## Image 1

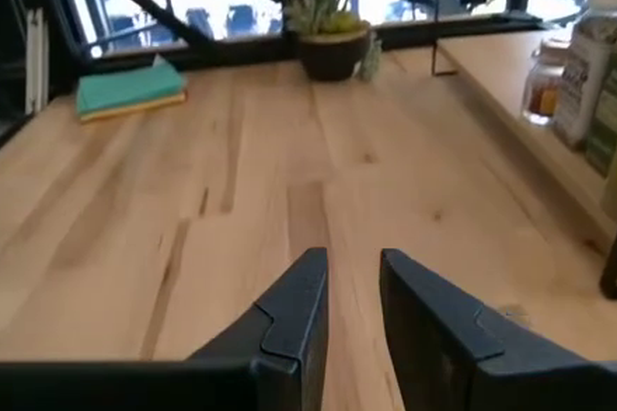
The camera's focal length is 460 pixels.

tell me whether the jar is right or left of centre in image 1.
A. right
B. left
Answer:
A
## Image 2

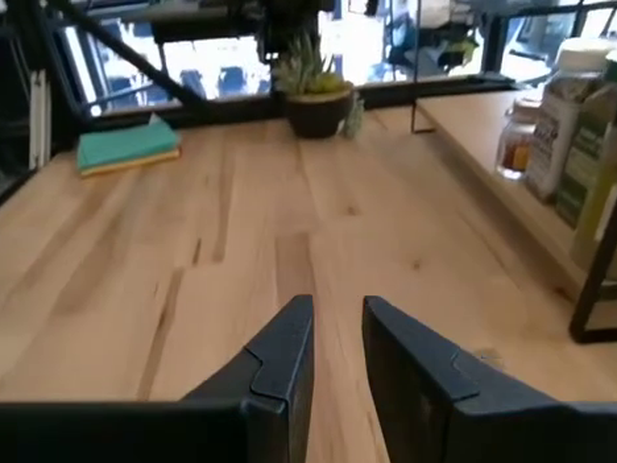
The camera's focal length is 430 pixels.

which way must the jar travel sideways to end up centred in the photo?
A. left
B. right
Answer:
A
